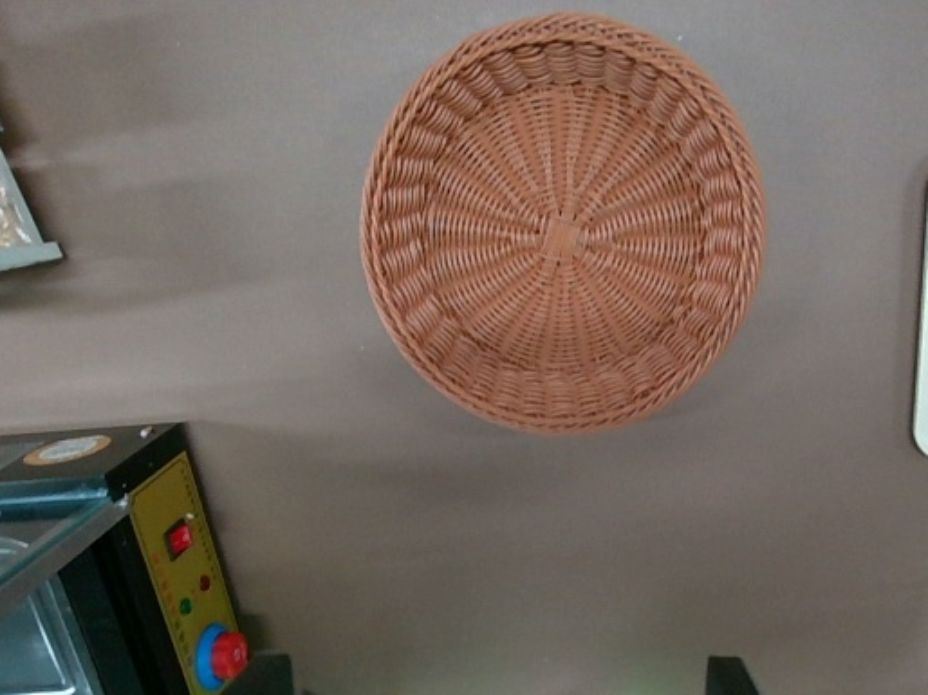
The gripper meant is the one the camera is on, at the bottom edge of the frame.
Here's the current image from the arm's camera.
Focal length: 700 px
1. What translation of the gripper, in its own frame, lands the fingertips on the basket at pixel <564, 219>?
Right by 0.8 inches, up by 6.3 inches, forward by 16.1 inches
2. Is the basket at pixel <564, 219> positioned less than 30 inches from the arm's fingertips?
Yep
